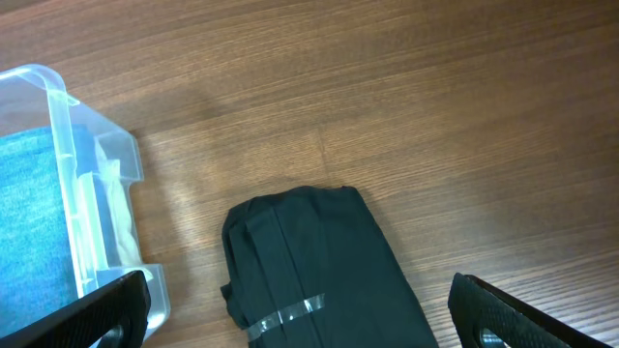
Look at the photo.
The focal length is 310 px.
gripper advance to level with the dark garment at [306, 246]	18 cm
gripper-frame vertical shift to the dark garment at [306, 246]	down: 13 cm
